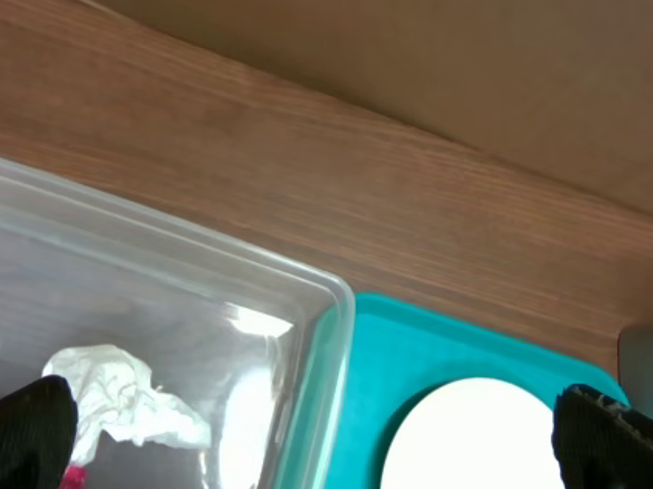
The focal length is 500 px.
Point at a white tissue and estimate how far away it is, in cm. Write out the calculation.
Position in the image: (124, 409)
Endpoints: (119, 349), (132, 441)
Size in pixels = √((132 - 119)² + (441 - 349)²) = 93 px
Real size ≈ 5.8 cm
Distance = focal length · real size / size in pixels = 500 · 5.8 / 93 = 31.2 cm
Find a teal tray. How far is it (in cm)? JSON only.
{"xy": [420, 350], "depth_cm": 43.1}
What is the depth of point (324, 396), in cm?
30.5
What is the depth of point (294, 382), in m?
0.384
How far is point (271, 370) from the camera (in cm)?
38.9
